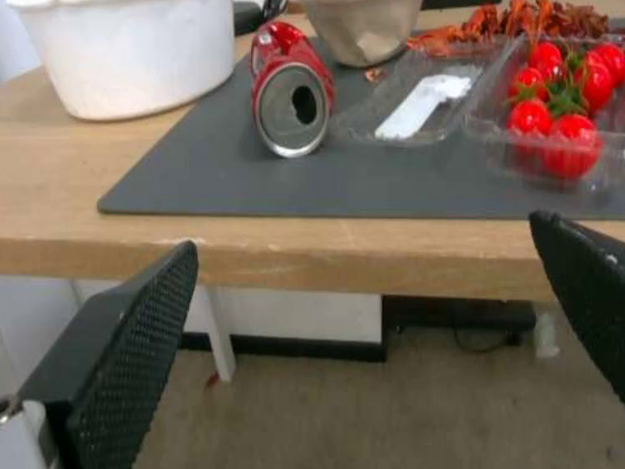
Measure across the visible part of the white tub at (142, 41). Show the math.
Physical size ≈ 18.8 cm
Endpoints: (42, 59), (233, 26)
Size in the image = √((233 - 42)² + (59 - 26)²) = 194 px
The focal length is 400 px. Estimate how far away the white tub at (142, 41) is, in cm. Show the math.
Depth = focal length × physical size / size in the image = 400 × 18.8 / 194 = 38.8 cm
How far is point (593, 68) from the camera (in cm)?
29.3
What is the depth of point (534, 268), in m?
0.198
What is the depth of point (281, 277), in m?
0.231
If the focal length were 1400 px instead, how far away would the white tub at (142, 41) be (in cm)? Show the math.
Depth = focal length × physical size / size in the image = 1400 × 18.8 / 194 = 135.7 cm
